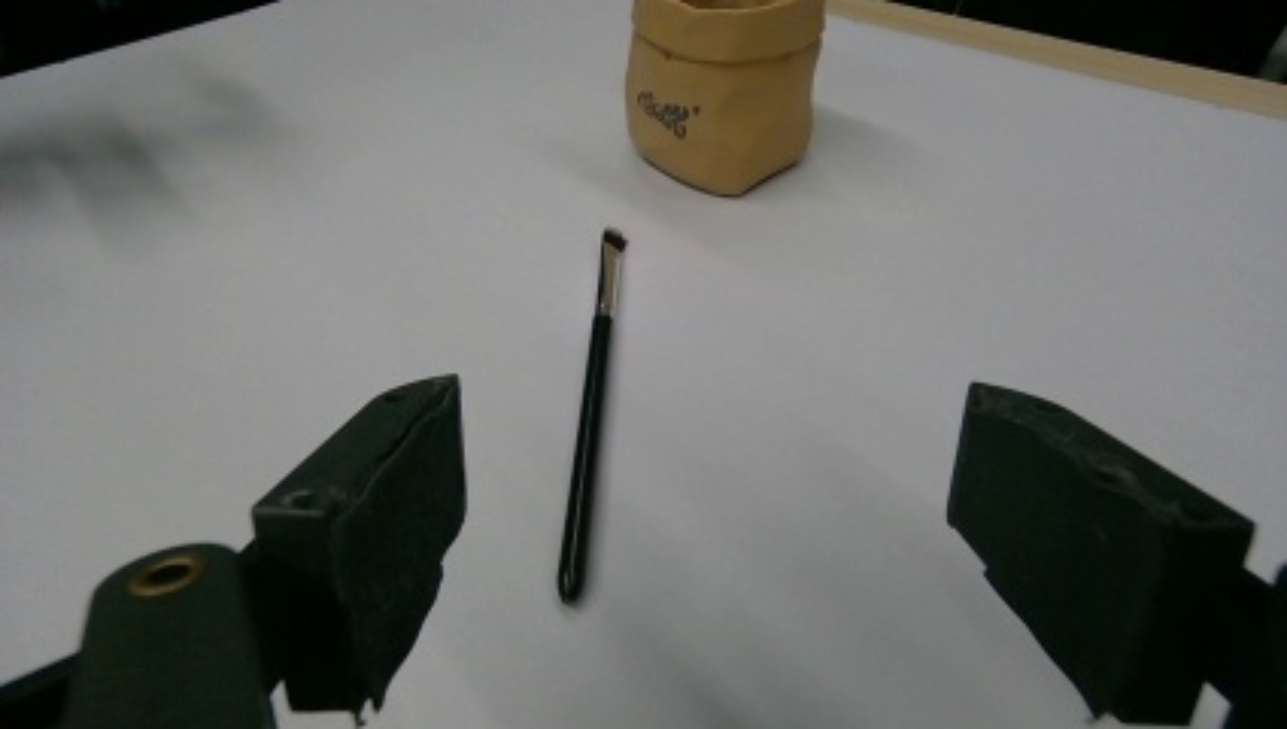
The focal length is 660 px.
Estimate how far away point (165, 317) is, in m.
0.261
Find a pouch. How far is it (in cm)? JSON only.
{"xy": [726, 92], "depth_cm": 24.9}
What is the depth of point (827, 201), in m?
0.270
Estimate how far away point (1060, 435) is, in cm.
8.0
